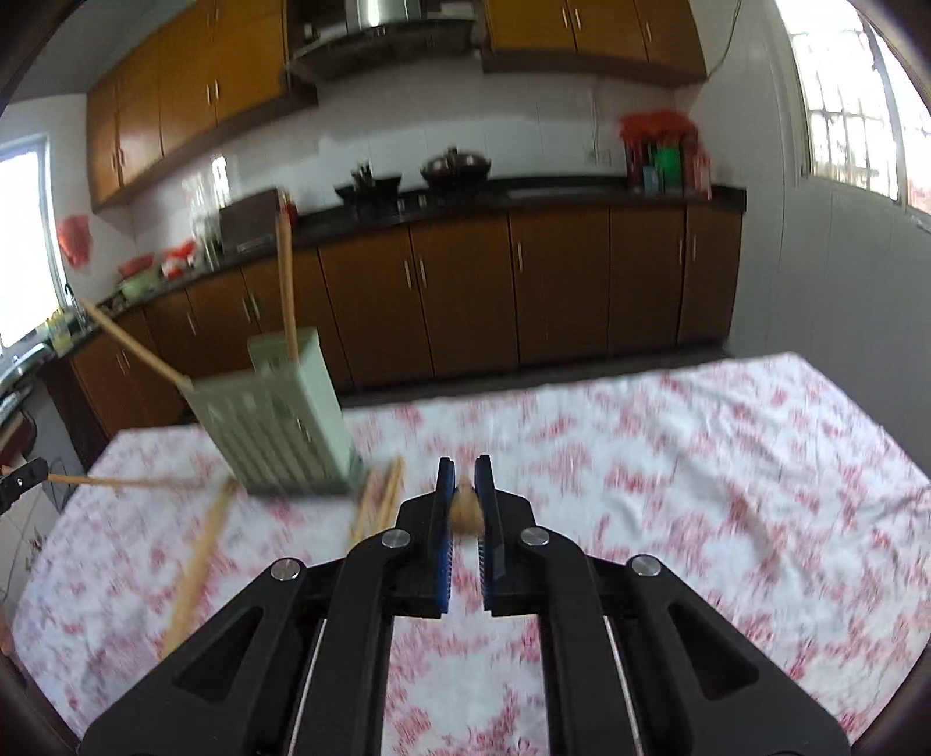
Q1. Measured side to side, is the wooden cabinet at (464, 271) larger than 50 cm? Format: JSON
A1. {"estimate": false}

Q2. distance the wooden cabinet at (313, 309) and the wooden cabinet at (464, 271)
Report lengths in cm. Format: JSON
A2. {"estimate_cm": 64.5}

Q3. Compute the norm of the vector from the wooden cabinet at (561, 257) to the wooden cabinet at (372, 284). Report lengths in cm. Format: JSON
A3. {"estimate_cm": 75.5}

